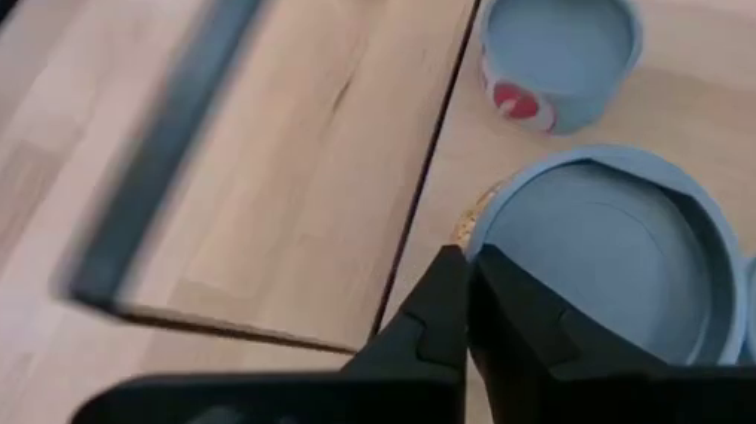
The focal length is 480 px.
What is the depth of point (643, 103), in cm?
21.7
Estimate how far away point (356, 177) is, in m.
0.253
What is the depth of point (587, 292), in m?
0.105
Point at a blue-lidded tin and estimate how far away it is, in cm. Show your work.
Position in the image: (563, 34)
Endpoints: (482, 50), (640, 50)
Apparent span = 640 − 482 = 158 px
Physical span ≈ 6.2 cm
Distance = focal length × physical span ÷ apparent span = 480 × 6.2 ÷ 158 = 18.8 cm
